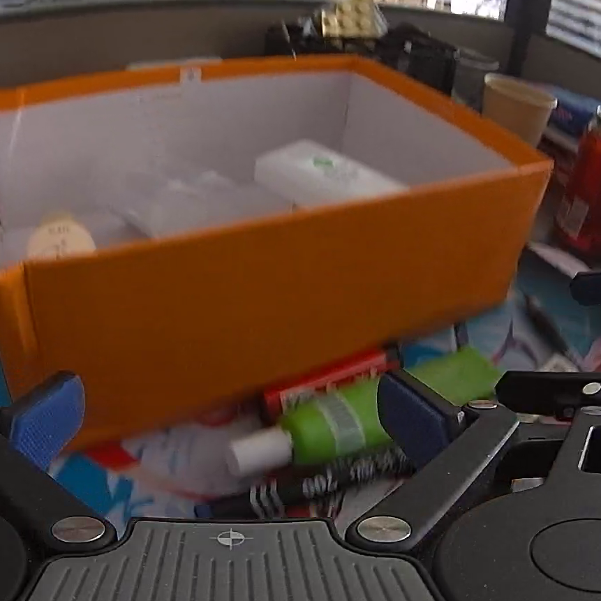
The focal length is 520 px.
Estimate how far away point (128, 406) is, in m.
0.20
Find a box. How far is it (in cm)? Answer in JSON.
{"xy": [175, 328], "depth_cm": 18.8}
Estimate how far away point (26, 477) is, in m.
0.07
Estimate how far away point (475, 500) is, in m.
0.07
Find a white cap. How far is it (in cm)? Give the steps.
Position in the image: (264, 451)
Opposite edges: (227, 462), (292, 442)
Span in pixels = √((292 − 227)² + (462 − 442)²) = 68 px
Real span ≈ 2.8 cm
Depth = focal length × real span / span in pixels = 520 × 2.8 / 68 = 21.4 cm
